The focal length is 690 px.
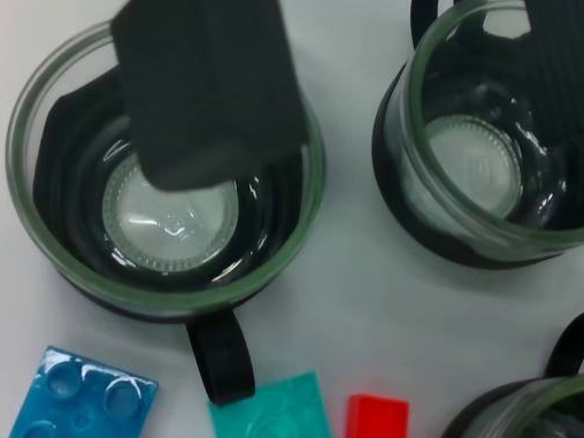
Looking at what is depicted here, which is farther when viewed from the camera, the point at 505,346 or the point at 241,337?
the point at 505,346

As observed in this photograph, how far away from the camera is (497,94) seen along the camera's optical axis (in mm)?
230

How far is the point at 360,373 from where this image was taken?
0.681 ft

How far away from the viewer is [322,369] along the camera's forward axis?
20.6 centimetres

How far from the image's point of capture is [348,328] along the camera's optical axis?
0.691 ft

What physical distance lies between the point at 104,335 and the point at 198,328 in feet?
0.116

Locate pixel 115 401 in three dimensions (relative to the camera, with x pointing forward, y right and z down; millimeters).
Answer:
(186, -47, 49)

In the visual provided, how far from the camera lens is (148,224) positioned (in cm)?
20.8

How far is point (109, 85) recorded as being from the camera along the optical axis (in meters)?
0.184

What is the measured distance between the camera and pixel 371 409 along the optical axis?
0.196m

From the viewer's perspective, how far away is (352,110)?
231 mm

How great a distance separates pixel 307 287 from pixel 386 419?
44mm

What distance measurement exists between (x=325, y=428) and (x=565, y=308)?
90 millimetres

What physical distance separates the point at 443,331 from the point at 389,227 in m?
0.037

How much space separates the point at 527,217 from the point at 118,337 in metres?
0.130

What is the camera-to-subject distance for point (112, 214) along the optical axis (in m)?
0.204

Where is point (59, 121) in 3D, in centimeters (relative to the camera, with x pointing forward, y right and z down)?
(17.5, -5.8, -2.4)

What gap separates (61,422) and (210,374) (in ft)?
0.141

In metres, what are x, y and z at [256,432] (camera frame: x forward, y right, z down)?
(0.190, -0.010, 0.058)

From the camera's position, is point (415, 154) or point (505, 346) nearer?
point (415, 154)
